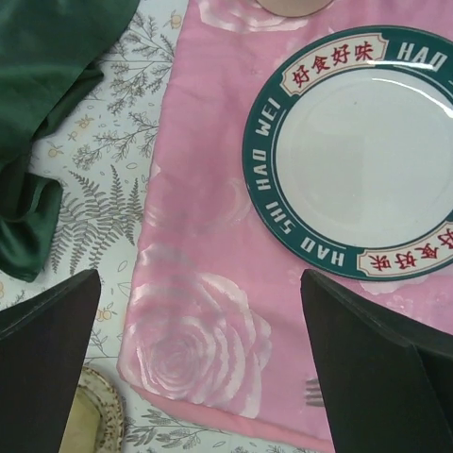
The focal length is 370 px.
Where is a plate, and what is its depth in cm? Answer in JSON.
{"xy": [373, 150], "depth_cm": 29.3}
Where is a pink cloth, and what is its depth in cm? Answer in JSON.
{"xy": [215, 351], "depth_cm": 29.8}
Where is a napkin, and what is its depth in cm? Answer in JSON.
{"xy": [6, 70], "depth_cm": 32.3}
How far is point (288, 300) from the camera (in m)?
0.30
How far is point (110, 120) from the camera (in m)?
0.35
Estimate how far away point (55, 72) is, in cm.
33.2
